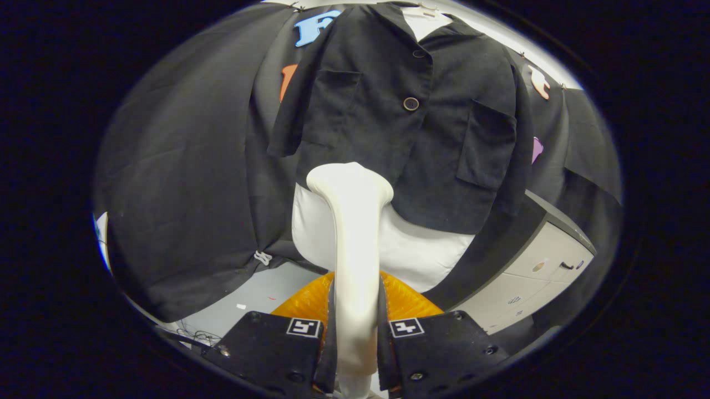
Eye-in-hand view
3D distance between the surface at x=251, y=90 and the steamer handle at x=355, y=266 = 34in
range the surface at x=390, y=292 to the surface at x=483, y=276 = 14in
3D distance between the surface at x=427, y=188 and the surface at x=242, y=160 = 33in
depth of the surface at x=242, y=160 = 28in
